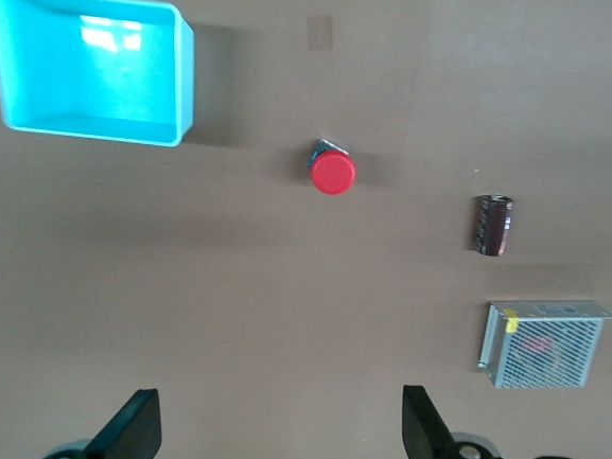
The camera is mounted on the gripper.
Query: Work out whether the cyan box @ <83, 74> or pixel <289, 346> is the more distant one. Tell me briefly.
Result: Of the pair the cyan box @ <83, 74> and pixel <289, 346>, the one farther out is pixel <289, 346>.
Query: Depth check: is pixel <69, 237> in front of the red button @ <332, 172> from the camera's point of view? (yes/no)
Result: no
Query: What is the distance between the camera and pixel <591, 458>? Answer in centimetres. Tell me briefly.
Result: Pixel <591, 458> lies at roughly 59.5 cm from the camera.
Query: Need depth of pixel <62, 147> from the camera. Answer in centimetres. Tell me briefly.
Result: From the lens, pixel <62, 147> is about 43.3 cm away.
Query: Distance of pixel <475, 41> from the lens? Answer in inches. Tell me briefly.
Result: The camera is separated from pixel <475, 41> by 15.7 in.
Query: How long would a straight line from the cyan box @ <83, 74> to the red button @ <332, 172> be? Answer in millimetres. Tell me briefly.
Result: The cyan box @ <83, 74> and the red button @ <332, 172> are 266 mm apart.
